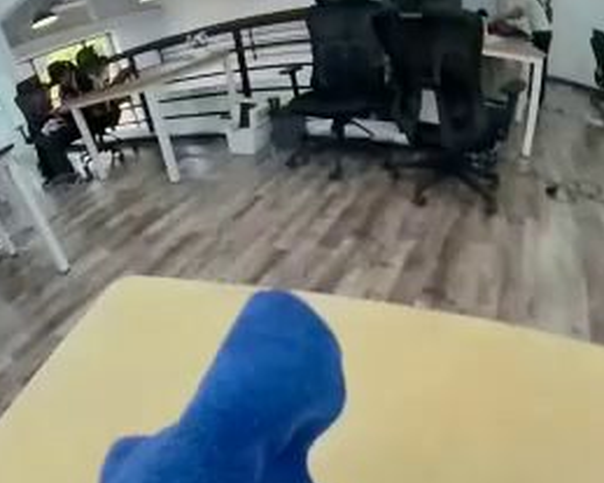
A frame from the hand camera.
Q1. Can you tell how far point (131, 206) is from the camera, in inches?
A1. 90.6

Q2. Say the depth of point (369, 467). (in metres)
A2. 0.169

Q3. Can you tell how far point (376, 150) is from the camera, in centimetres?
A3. 273.6

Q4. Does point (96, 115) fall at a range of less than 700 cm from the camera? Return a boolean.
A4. true

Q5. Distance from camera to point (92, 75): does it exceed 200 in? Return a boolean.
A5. false

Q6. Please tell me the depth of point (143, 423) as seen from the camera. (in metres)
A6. 0.182

